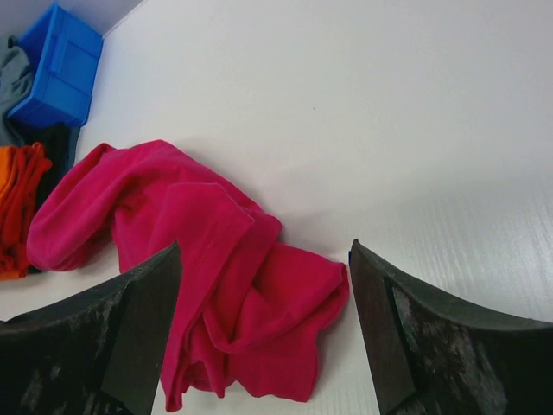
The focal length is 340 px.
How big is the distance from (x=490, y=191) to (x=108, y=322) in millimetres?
207

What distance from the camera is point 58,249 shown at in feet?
1.280

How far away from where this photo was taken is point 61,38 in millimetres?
546

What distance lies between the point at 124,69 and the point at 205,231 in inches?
17.42

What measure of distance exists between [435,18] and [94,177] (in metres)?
0.368

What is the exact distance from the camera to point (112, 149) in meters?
0.428

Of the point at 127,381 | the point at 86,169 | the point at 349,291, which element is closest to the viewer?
the point at 127,381

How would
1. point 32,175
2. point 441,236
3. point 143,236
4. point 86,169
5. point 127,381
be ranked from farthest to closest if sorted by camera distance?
point 32,175
point 86,169
point 143,236
point 441,236
point 127,381

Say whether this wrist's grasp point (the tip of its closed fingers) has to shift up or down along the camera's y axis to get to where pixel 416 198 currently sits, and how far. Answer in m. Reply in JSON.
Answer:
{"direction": "up", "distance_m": 0.027}

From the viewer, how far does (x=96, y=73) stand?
0.597 m

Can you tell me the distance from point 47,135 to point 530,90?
62.3cm

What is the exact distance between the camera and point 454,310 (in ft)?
0.253

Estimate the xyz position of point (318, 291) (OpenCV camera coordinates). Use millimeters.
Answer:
(25, 53, 219)

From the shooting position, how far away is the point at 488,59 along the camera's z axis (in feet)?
0.721

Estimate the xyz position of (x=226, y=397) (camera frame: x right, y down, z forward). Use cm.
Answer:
(-4.1, 14.9, 26.6)

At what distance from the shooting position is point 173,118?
1.364 feet

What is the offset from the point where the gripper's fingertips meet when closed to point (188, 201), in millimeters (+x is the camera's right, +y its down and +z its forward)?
(-52, -25, 68)

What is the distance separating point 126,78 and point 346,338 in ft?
1.646

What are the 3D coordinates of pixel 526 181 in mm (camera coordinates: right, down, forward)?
(141, -16, 190)

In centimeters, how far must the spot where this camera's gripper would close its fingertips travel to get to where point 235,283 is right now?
7.8

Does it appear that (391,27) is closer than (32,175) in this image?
Yes

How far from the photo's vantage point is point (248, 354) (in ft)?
0.736

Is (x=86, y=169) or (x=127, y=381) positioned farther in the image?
(x=86, y=169)

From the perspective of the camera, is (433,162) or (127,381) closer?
(127,381)

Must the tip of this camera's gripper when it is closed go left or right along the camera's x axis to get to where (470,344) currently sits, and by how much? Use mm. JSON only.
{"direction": "right", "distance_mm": 38}

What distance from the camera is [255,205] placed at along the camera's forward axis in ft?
0.930
